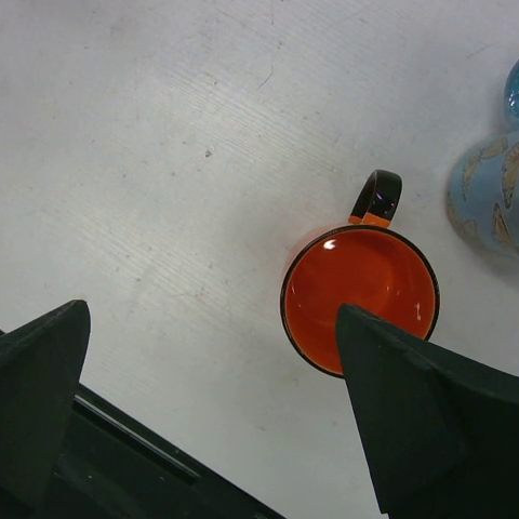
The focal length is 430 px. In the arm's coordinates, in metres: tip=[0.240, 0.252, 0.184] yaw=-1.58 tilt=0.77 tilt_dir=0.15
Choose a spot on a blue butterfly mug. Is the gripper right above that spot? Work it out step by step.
Blue butterfly mug: pixel (510, 205)
Where the gripper would land: (251, 257)
Error right in the picture: about 0.139 m
Error up in the picture: about 0.039 m
Picture right, in the arm's axes = (cos(yaw), sin(yaw)) = (cos(-1.58), sin(-1.58)) = (-0.009, -1.000)
Picture up, in the arm's axes = (-sin(yaw), cos(yaw)) = (1.000, -0.009)
Move = error right * picture right + error up * picture up = 0.139 * (-0.009, -1.000) + 0.039 * (1.000, -0.009) = (0.038, -0.139) m
Goal = tip + move = (0.240, 0.252) + (0.038, -0.139) = (0.278, 0.113) m
Distance to move = sqrt(0.038^2 + (-0.139)^2) = 0.144 m
Lined up (within 0.02 m)? 0.144 >= 0.02, so no
